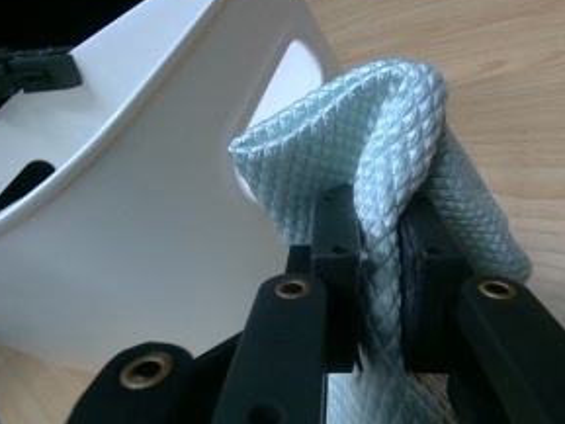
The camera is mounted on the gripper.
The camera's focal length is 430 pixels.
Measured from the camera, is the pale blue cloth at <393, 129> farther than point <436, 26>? No
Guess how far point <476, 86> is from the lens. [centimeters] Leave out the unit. 26.8
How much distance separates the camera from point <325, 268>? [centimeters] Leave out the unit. 7.4
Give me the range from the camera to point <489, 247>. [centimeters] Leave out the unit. 10.2
